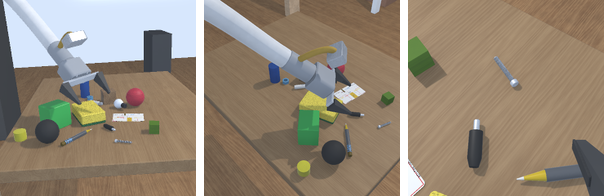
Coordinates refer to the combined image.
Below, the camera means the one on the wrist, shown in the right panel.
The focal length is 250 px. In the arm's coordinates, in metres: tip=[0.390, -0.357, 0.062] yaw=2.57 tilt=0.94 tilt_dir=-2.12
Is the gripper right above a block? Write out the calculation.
Block: at (415, 56)
Where the gripper would land if it went straight down: (498, 175)
Gap right in the image: about -0.078 m
Gap up in the image: about 0.107 m
Image right, in the arm's axes = (cos(yaw), sin(yaw)) = (cos(2.57), sin(2.57)) = (-0.841, 0.541)
Image up, in the arm's axes = (-sin(yaw), cos(yaw)) = (-0.541, -0.841)
Move = gap right * image right + gap up * image up = -0.078 * (-0.841, 0.541) + 0.107 * (-0.541, -0.841) = (0.008, -0.132) m
New position = tip + move = (0.390, -0.357) + (0.008, -0.132) = (0.398, -0.489) m
Length of the move = sqrt(0.008^2 + (-0.132)^2) = 0.132 m
Lined up (within 0.02 m)? 0.132 >= 0.02, so no
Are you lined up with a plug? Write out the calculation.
Plug: at (475, 146)
Where the gripper would land if it went straight down: (498, 175)
Gap right in the image: about -0.018 m
Gap up in the image: about 0.021 m
Image right, in the arm's axes = (cos(yaw), sin(yaw)) = (cos(2.57), sin(2.57)) = (-0.841, 0.541)
Image up, in the arm's axes = (-sin(yaw), cos(yaw)) = (-0.541, -0.841)
Move = gap right * image right + gap up * image up = -0.018 * (-0.841, 0.541) + 0.021 * (-0.541, -0.841) = (0.004, -0.027) m
New position = tip + move = (0.390, -0.357) + (0.004, -0.027) = (0.394, -0.384) m
Length of the move = sqrt(0.004^2 + (-0.027)^2) = 0.027 m
Lined up (within 0.02 m)? 0.027 >= 0.02, so no
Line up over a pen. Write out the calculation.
Pen: at (576, 171)
Where the gripper would land if it went straight down: (498, 175)
Gap right in the image: about 0.061 m
Gap up in the image: about -0.001 m
Image right, in the arm's axes = (cos(yaw), sin(yaw)) = (cos(2.57), sin(2.57)) = (-0.841, 0.541)
Image up, in the arm's axes = (-sin(yaw), cos(yaw)) = (-0.541, -0.841)
Move = gap right * image right + gap up * image up = 0.061 * (-0.841, 0.541) + (-0.001) * (-0.541, -0.841) = (-0.051, 0.034) m
New position = tip + move = (0.390, -0.357) + (-0.051, 0.034) = (0.339, -0.323) m
Length of the move = sqrt((-0.051)^2 + 0.034^2) = 0.061 m
Lined up already (within 0.02 m)? 0.061 >= 0.02, so no
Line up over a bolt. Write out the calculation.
Bolt: at (506, 72)
Where the gripper would land if it went straight down: (498, 175)
Gap right in the image: about 0.009 m
Gap up in the image: about 0.095 m
Image right, in the arm's axes = (cos(yaw), sin(yaw)) = (cos(2.57), sin(2.57)) = (-0.841, 0.541)
Image up, in the arm's axes = (-sin(yaw), cos(yaw)) = (-0.541, -0.841)
Move = gap right * image right + gap up * image up = 0.009 * (-0.841, 0.541) + 0.095 * (-0.541, -0.841) = (-0.059, -0.075) m
New position = tip + move = (0.390, -0.357) + (-0.059, -0.075) = (0.331, -0.432) m
Length of the move = sqrt((-0.059)^2 + (-0.075)^2) = 0.095 m
Lined up already (within 0.02 m)? 0.095 >= 0.02, so no
